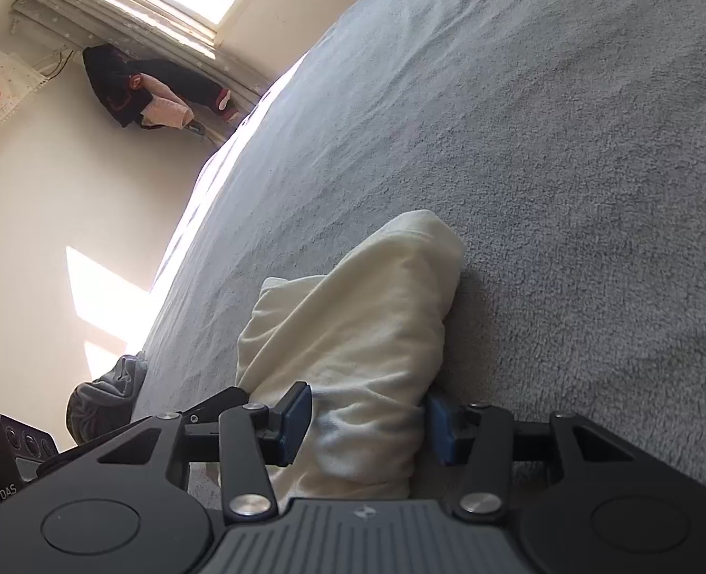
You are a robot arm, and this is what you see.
> does the spot at pixel (x=583, y=144) sit further than 70 mm away from the lens
Return a boolean.
true
> The spot at pixel (x=39, y=394) or the spot at pixel (x=234, y=517): which one is nearer the camera?
the spot at pixel (x=234, y=517)
> What's the camera's distance to the spot at pixel (x=55, y=314)?
approximately 1506 mm
> The spot at pixel (x=197, y=24) is how far from the camera?
approximately 2036 mm
> Has the spot at pixel (x=639, y=313) got more than 77 mm of space between it and the camera? Return a boolean.
true
> Roughly how far is the spot at pixel (x=639, y=313) from the spot at pixel (x=197, y=24) in the actual scene?
approximately 2857 mm
> Let me know the depth of the spot at pixel (x=547, y=32).
approximately 192 mm
> Taking depth into account, what's the distance between the spot at pixel (x=234, y=517) and the spot at pixel (x=583, y=144)?
approximately 179 mm
